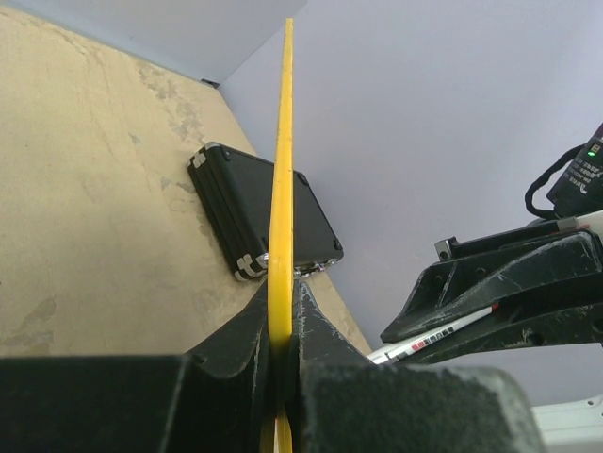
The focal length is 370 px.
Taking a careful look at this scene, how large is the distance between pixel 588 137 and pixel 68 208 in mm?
773

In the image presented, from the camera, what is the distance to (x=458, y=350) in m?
0.205

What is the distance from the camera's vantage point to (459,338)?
0.208 metres

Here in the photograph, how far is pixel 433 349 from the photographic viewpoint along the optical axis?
0.206 m

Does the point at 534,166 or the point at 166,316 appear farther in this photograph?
the point at 534,166

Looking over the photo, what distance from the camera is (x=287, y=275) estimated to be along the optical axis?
10.0 cm

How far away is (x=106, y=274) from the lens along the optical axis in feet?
1.151

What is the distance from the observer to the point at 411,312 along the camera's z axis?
8.76 inches

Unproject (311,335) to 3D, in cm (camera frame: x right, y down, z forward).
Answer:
(0.1, 2.6, 8.9)

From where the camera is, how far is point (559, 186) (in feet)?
0.893

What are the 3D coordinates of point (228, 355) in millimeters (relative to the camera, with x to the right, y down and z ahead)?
(-16, 26, 75)

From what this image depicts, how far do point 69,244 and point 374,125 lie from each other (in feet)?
1.944

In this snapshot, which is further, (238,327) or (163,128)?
(163,128)

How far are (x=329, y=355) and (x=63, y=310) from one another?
0.306 metres

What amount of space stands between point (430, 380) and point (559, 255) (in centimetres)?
21.1

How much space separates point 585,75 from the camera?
0.615 metres

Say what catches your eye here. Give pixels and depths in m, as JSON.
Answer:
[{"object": "black case", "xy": [236, 198], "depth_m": 0.514}]

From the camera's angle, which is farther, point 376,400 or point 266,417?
point 266,417
